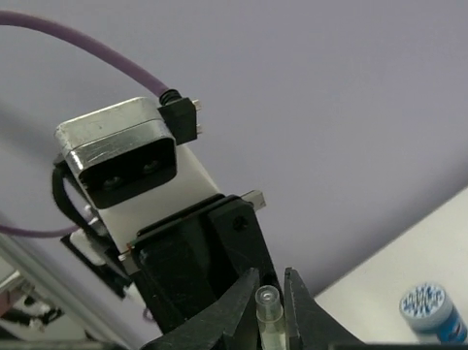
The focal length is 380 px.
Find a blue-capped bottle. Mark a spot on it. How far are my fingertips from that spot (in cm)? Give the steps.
Where the fingertips would meet: at (271, 278), depth ≈ 14.9 cm
Blue-capped bottle: at (427, 307), depth ≈ 47.0 cm
Ahead = object depth - fingertip depth = 47.0 - 14.9 = 32.1 cm
Right of the fingertips ≈ 18.1 cm
Down from the fingertips ≈ 7.7 cm
Straight-line distance = sqrt(ahead^2 + right^2 + down^2) = sqrt(32.1^2 + 18.1^2 + 7.7^2) = 37.6 cm
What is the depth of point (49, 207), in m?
0.614
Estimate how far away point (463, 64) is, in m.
0.726
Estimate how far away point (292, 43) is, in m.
0.645
